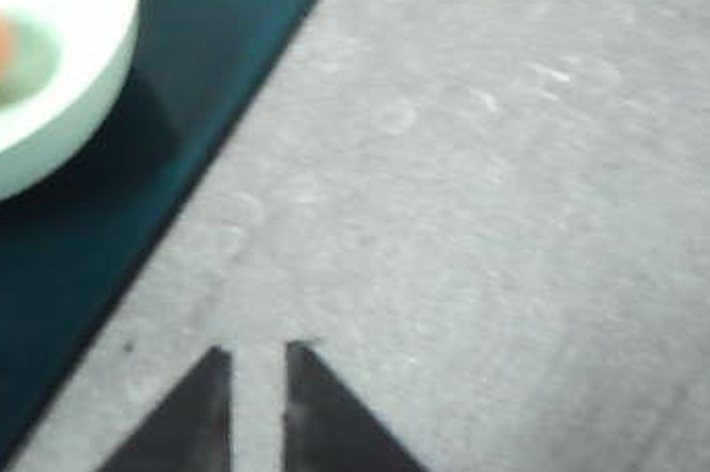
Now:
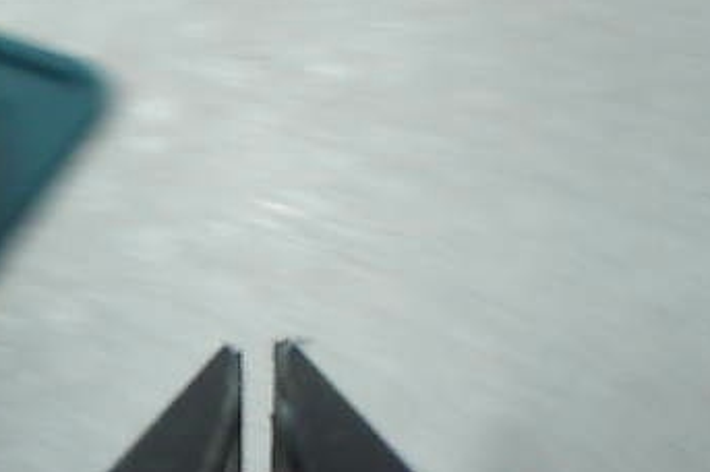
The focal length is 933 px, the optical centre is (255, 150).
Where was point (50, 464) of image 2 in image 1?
hidden
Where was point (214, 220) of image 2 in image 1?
[471, 86]
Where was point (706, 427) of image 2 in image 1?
out of view
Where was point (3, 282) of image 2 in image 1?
[236, 153]
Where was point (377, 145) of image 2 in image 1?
out of view
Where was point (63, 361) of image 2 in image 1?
[303, 247]
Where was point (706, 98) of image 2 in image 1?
out of view
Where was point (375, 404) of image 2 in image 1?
[668, 322]
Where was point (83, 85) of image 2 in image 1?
out of view
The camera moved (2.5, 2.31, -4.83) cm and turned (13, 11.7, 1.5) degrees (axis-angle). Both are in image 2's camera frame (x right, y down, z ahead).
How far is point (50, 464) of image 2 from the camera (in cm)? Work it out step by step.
In image 1: hidden, so can't triangulate
Estimated depth: about 29.7 cm
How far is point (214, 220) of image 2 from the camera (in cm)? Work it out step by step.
In image 1: (471, 86)
Lens distortion: small
Corrected for the turn = (471, 86) rotated by (-13, -11.7, -1.5) degrees = (278, 296)
Disparity in y = 296 - 220 = 76 px
Pixels from centre = 296 - 150 = 146 px
Depth = (focal length * move down - pixels from centre * move ahead) / disparity = (933 * 2.31 - 146 * (-4.83)) / 76 = (2155.23 - (-705.18)) / 76 = 2860.41 / 76 = 37.6 cm
